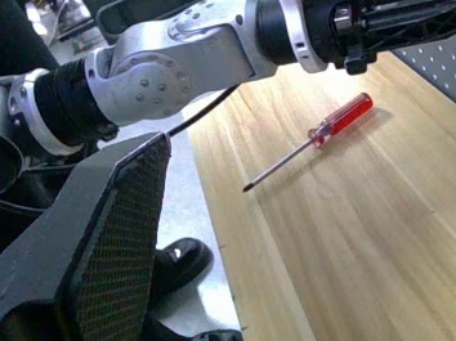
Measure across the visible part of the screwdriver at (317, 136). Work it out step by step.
Physical span ≈ 17.5 cm
Opposite edges: (243, 191), (370, 98)
Span in pixels = √((370 - 243)² + (191 - 98)²) = 157 px
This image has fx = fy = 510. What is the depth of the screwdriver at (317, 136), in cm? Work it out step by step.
Distance from the camera = focal length × physical span / span in pixels = 510 × 17.5 / 157 = 56.8 cm
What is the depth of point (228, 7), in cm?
34.9
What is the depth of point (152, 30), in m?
0.36
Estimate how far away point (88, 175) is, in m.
0.08
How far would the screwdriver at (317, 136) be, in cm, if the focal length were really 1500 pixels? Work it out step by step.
Distance from the camera = focal length × physical span / span in pixels = 1500 × 17.5 / 157 = 167.2 cm
